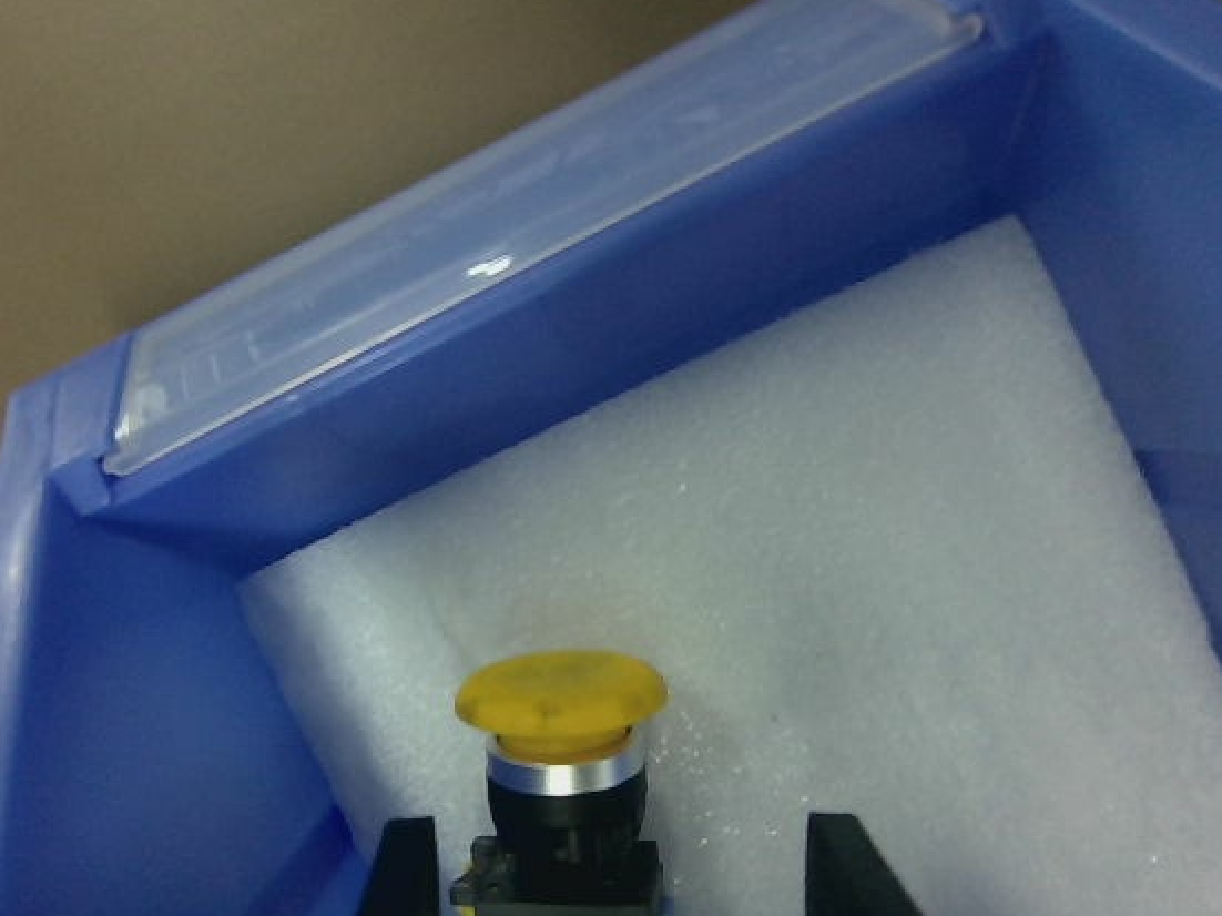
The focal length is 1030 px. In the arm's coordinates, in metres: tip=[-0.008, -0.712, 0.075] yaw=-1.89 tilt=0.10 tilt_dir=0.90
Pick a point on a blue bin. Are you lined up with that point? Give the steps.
Blue bin: at (145, 826)
Where the gripper would land: (620, 820)
Offset right in the image ≈ -0.078 m
Offset up in the image ≈ 0.005 m
Image right, in the arm's axes = (cos(yaw), sin(yaw)) = (cos(-1.89), sin(-1.89)) = (-0.314, -0.949)
Image up, in the arm's axes = (-sin(yaw), cos(yaw)) = (0.949, -0.314)
Move = offset right · image right + offset up · image up = -0.078 · (-0.314, -0.949) + 0.005 · (0.949, -0.314) = (0.029, 0.072) m
Target = tip + move = (-0.008, -0.712) + (0.029, 0.072) = (0.021, -0.640) m
Distance to move = √(0.029² + 0.072²) = 0.078 m
Lined up (within 0.02 m)? 0.078 ≥ 0.02, so no
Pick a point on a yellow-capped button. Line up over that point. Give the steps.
Yellow-capped button: at (559, 708)
Where the gripper would land: (620, 820)
Offset right in the image ≈ -0.011 m
Offset up in the image ≈ 0.020 m
Image right, in the arm's axes = (cos(yaw), sin(yaw)) = (cos(-1.89), sin(-1.89)) = (-0.314, -0.949)
Image up, in the arm's axes = (-sin(yaw), cos(yaw)) = (0.949, -0.314)
Move = offset right · image right + offset up · image up = -0.011 · (-0.314, -0.949) + 0.020 · (0.949, -0.314) = (0.022, 0.004) m
Target = tip + move = (-0.008, -0.712) + (0.022, 0.004) = (0.014, -0.708) m
Distance to move = √(0.022² + 0.004²) = 0.022 m
Already lined up (within 0.02 m)? 0.022 ≥ 0.02, so no
